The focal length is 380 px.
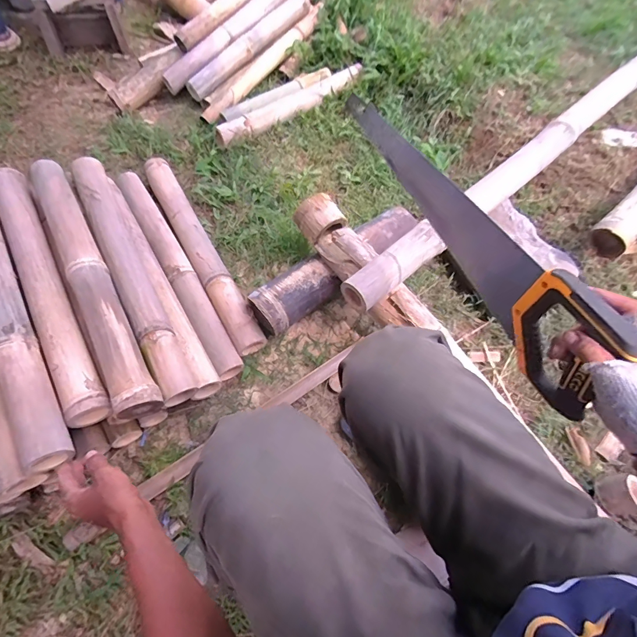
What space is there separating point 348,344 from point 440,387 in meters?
0.52

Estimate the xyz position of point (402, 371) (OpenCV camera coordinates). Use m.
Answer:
(0.068, 0.044, 0.311)

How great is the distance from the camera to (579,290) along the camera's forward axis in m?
0.40

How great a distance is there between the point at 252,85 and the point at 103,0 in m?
0.58

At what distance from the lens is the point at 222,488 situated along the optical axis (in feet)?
0.79

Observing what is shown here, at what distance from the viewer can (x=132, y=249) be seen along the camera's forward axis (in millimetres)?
756

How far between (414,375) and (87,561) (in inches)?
25.99

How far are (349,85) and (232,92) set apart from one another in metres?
0.36

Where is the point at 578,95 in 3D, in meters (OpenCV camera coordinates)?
(0.724, -0.622, 1.086)

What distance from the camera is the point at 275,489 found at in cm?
24.0

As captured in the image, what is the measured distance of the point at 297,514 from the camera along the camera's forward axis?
24.0 cm

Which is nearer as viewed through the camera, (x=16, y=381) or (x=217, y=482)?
(x=217, y=482)

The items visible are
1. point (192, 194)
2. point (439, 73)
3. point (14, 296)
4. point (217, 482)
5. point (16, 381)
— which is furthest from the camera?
point (439, 73)

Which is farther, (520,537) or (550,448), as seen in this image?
(550,448)

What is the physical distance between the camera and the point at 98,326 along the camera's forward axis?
62.4 centimetres

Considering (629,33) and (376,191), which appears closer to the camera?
(376,191)

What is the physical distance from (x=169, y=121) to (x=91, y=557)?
1.15 metres

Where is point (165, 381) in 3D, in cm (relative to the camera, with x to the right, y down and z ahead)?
(-26.1, 10.7, 62.9)

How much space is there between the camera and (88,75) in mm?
1273

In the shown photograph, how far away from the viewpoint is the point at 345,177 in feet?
3.48

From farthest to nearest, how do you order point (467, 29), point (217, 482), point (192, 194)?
point (467, 29) → point (192, 194) → point (217, 482)

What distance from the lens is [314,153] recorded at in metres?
1.11

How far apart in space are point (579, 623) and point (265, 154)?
112.8 cm
